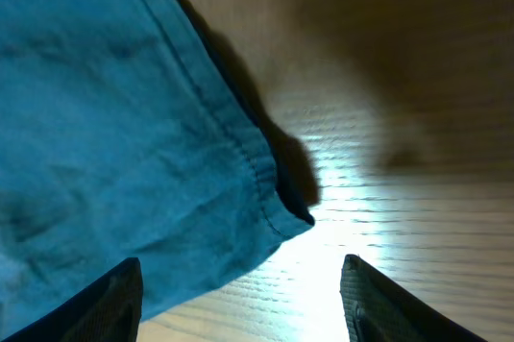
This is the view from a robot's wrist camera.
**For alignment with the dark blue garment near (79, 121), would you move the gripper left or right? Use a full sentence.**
The dark blue garment near (79, 121) lies to the gripper's left.

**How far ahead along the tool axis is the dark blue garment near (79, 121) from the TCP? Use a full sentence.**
Moving straight along its axis, the tool tip reaches the level of the dark blue garment near (79, 121) after 7.8 centimeters.

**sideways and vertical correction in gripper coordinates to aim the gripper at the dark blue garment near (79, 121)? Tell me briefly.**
Shift 8.0 centimeters left and 2.8 centimeters up.

